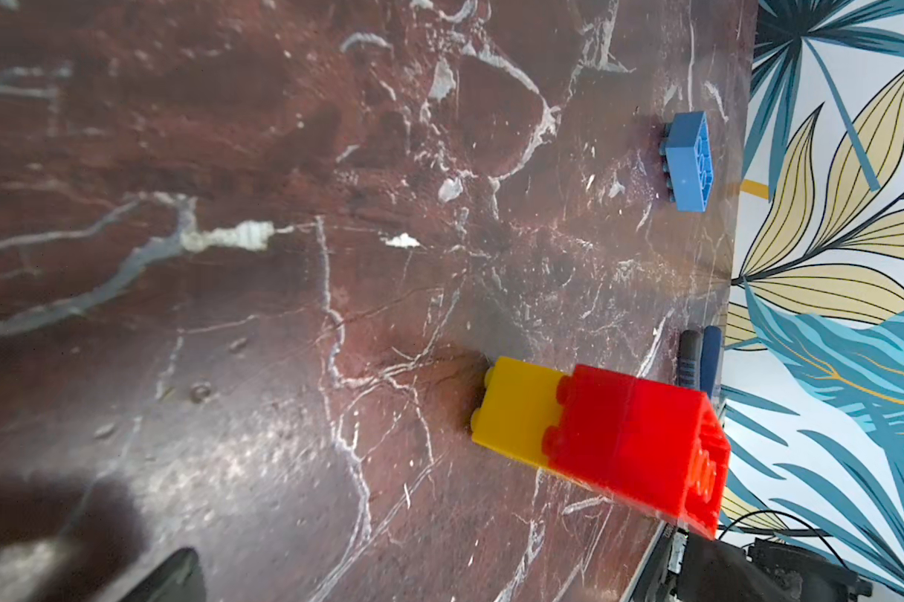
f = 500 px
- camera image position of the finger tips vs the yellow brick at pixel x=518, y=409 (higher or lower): lower
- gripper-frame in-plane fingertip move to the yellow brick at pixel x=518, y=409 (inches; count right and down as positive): [0.9, 1.2]
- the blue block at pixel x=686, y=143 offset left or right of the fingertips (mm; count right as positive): 158
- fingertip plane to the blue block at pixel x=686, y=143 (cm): 27.7
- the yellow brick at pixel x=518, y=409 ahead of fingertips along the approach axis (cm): 7.8
